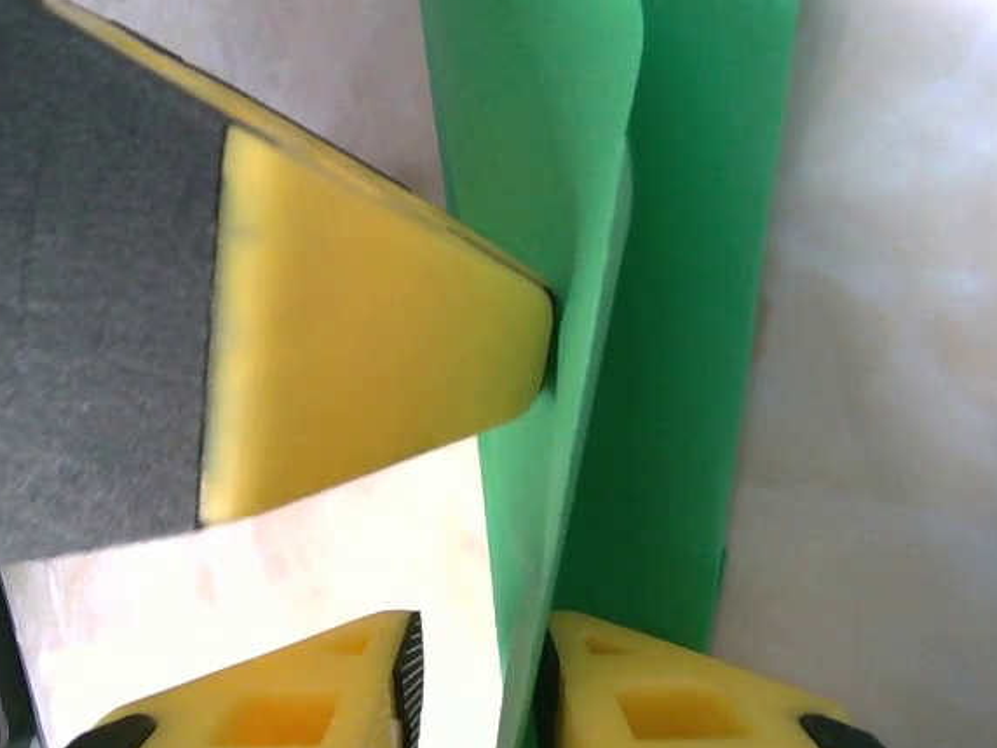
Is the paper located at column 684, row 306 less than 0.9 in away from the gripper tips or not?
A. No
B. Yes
A.
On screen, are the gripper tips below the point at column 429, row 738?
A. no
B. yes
A.
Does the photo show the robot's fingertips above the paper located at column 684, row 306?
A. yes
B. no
B.
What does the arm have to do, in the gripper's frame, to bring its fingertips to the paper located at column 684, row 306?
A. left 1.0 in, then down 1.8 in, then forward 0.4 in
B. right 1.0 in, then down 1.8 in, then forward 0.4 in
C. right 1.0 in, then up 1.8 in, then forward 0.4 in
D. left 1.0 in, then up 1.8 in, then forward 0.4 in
C.
